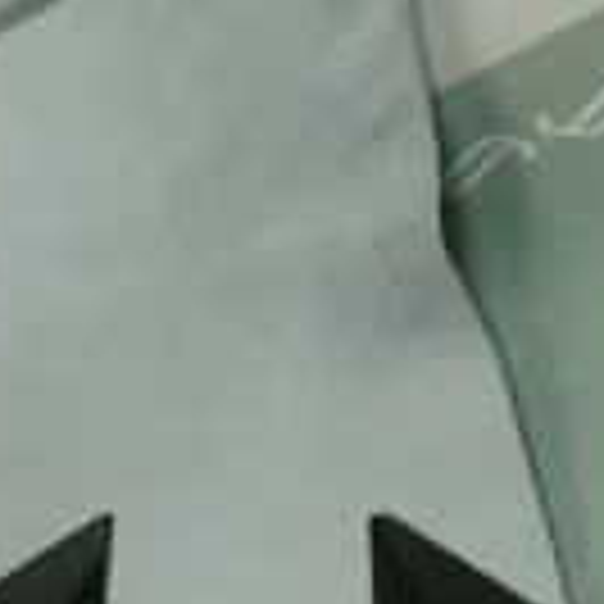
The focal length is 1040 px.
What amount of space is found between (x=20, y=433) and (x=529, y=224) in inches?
8.03

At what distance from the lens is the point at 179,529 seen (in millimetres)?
328

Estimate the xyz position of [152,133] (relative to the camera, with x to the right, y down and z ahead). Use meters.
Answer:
(-0.044, -0.049, 0.305)

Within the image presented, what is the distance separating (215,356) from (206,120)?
68mm

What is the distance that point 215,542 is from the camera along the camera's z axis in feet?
1.050

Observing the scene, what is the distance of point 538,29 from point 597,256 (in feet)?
0.170

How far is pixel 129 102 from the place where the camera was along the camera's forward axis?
30.8 cm

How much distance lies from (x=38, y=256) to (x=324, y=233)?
116 mm

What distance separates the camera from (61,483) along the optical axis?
0.355 meters

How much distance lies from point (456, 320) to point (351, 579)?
8.4 centimetres

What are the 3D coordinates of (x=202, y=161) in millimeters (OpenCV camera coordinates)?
(-29, -40, 297)

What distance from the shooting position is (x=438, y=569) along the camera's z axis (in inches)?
6.54

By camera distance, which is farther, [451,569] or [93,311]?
[93,311]

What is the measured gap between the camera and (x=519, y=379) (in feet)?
0.826

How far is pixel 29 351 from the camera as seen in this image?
35.4 centimetres

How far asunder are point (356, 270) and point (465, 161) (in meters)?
0.041

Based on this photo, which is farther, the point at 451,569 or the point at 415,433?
the point at 415,433

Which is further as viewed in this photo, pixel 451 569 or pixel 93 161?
pixel 93 161

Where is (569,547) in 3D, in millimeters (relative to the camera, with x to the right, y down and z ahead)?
(64, 59, 252)

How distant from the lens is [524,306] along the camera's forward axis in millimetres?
248

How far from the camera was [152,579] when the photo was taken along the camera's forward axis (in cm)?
33.8
